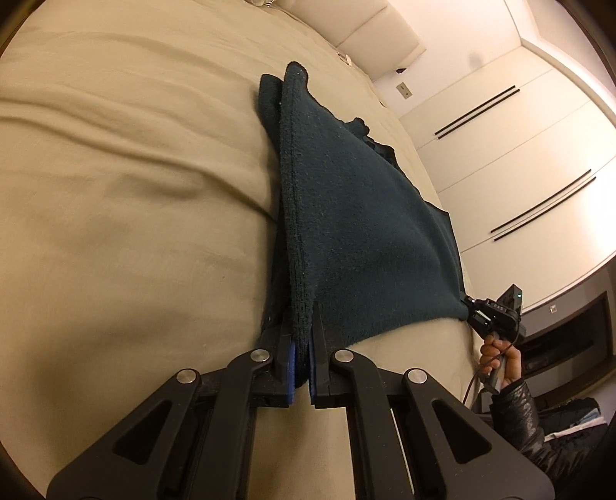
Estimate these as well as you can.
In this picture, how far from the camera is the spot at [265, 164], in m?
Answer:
0.165 m
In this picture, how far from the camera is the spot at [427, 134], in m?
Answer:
1.684 m
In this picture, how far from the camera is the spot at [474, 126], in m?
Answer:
1.359 m
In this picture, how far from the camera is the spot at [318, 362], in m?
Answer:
0.076 m
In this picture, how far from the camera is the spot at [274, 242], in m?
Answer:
0.146 m
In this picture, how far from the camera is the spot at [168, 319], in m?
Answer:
0.089 m
